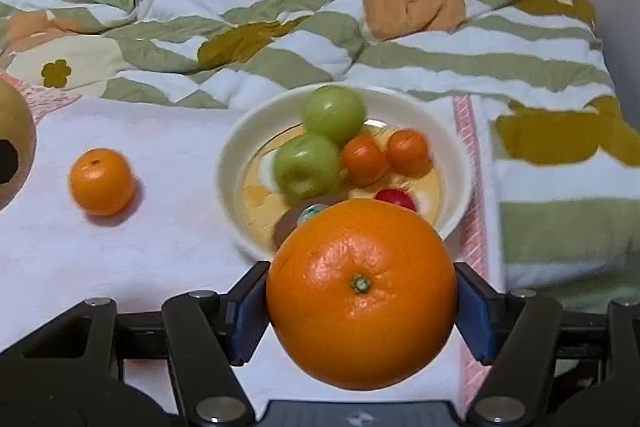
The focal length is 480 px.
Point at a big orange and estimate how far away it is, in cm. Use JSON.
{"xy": [360, 285], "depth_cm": 11.2}
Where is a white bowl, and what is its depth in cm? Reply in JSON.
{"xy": [261, 124], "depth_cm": 41.7}
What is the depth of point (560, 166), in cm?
55.0
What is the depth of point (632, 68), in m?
1.000
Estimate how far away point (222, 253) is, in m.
0.349
